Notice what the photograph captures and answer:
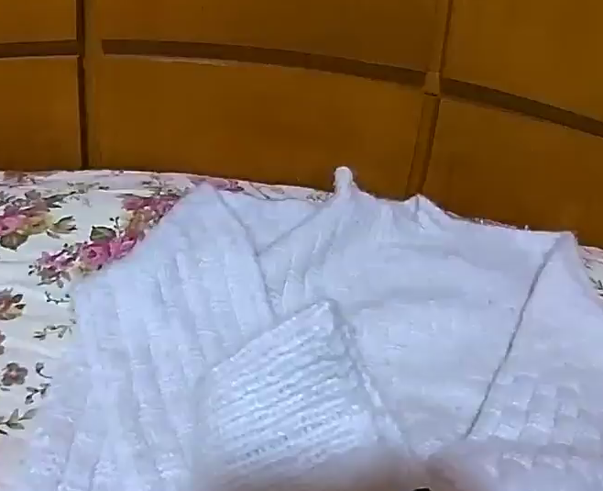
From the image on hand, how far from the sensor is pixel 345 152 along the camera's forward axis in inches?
25.79

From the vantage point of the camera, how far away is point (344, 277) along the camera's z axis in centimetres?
40.7

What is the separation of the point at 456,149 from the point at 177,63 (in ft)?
1.089

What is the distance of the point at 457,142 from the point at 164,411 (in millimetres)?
499

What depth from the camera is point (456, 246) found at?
0.492 m

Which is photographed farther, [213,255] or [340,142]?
[340,142]

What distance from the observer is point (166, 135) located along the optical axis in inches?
25.29

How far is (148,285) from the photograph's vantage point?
348mm

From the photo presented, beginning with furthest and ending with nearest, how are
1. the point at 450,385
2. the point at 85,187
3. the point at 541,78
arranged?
the point at 541,78
the point at 85,187
the point at 450,385

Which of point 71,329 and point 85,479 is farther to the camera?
point 71,329

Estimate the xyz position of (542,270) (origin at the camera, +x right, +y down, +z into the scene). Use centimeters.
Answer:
(20.5, 1.3, 44.7)

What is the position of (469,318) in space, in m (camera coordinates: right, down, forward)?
(0.119, 0.047, 0.382)

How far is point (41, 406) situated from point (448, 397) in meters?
0.238

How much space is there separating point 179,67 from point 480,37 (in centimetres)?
34.1

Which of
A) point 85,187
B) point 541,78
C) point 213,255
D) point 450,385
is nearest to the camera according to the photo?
point 450,385

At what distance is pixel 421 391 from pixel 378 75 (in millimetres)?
396

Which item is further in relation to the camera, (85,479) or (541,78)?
(541,78)

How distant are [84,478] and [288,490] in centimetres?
12.7

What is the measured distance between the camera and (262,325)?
1.134ft

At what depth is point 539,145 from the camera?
64.6 cm

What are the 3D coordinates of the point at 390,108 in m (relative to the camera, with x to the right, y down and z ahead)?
(0.106, -0.156, 0.631)

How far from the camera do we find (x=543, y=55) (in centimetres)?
59.6

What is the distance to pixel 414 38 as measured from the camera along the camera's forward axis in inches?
23.37
